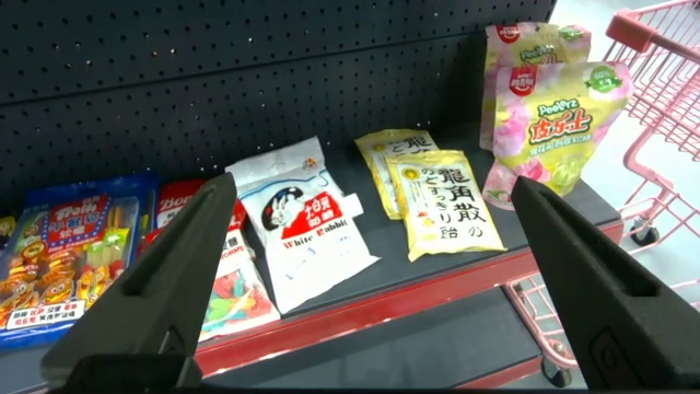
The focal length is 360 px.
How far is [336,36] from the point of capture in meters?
0.50

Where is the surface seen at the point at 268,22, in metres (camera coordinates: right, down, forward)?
(-0.101, -0.235, 0.457)

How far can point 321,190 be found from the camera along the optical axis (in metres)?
0.49

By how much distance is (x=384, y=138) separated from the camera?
614mm

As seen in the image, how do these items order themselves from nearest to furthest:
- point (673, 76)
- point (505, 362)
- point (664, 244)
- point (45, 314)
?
point (45, 314), point (673, 76), point (505, 362), point (664, 244)

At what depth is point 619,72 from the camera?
0.44 m

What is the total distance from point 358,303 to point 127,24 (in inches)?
16.84

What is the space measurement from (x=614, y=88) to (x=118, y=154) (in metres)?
0.67

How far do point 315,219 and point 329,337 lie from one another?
0.487 ft

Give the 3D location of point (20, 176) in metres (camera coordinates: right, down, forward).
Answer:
(-0.453, -0.040, 0.495)

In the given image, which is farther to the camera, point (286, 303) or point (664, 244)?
point (664, 244)

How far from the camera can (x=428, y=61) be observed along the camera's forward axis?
56.6cm

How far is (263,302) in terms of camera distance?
16.54 inches

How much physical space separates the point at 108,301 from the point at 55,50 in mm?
479

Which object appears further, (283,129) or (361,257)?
(283,129)

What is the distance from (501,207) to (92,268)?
0.55 metres

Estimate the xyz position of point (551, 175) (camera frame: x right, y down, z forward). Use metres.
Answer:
(0.281, -0.041, 0.489)

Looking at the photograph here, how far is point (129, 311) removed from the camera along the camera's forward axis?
3.07 inches

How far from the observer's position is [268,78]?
0.51 m

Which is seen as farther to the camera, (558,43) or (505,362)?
(505,362)

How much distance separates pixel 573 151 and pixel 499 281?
0.663 feet

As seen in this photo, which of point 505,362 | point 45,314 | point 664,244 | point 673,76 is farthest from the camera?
point 664,244

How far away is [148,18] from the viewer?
0.41 metres
